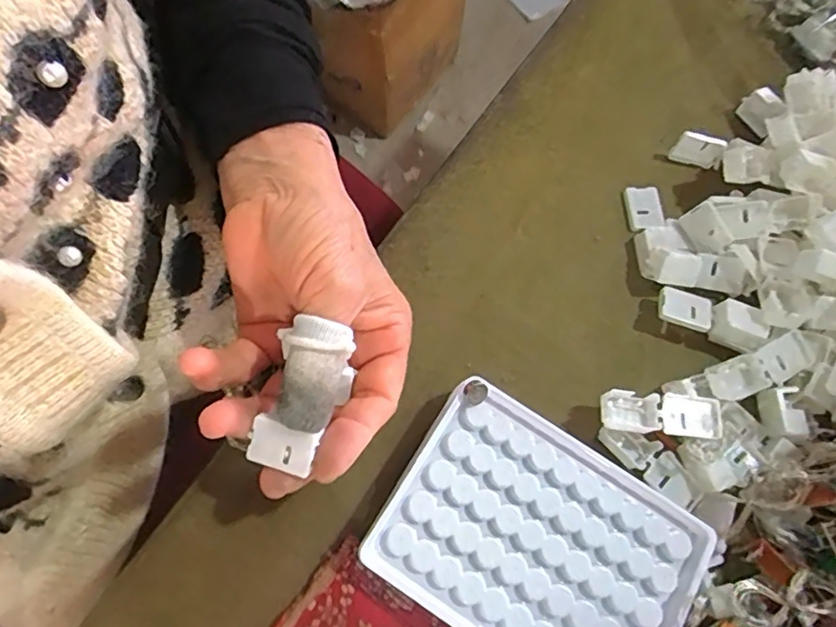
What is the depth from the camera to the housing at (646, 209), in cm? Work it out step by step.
Opposite edges: (629, 187), (639, 231)
True size across the view ~ 2.7 cm
Size in pixels = sqrt((639 - 629)**2 + (231 - 187)**2) = 45 px
Focal length ~ 560 px
Distance = focal length * true size / size in pixels = 560 * 2.7 / 45 = 33.6 cm
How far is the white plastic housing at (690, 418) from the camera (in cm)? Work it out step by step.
Opposite edges: (659, 412), (721, 421)
True size across the view ~ 3.1 cm
Size in pixels = sqrt((721 - 659)**2 + (421 - 412)**2) = 63 px
Distance = focal length * true size / size in pixels = 560 * 3.1 / 63 = 27.6 cm
